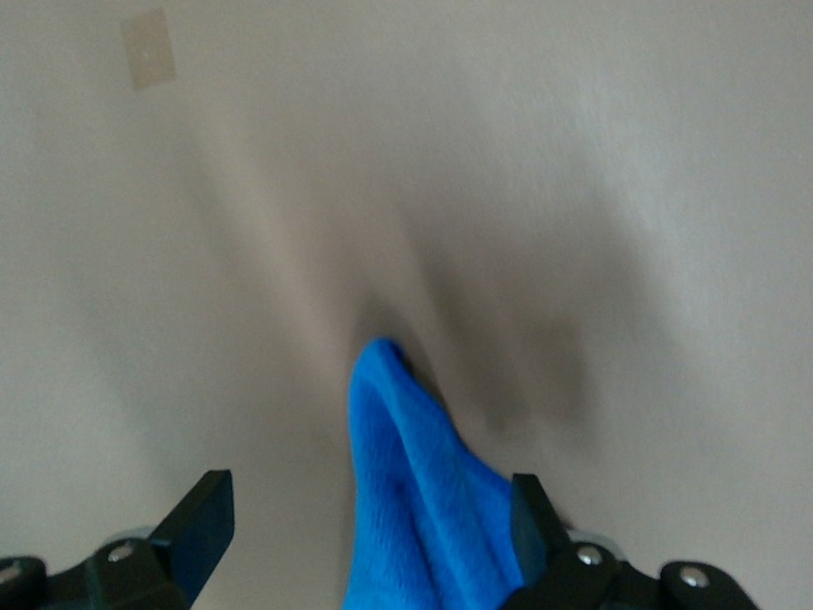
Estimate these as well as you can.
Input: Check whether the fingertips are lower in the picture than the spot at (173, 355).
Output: Yes.
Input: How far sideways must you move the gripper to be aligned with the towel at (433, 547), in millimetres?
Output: 21 millimetres right.
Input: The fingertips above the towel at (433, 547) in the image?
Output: Yes.
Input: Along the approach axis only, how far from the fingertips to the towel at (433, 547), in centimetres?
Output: Roughly 2.7 centimetres.
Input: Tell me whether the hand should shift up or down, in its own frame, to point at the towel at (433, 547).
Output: Down.
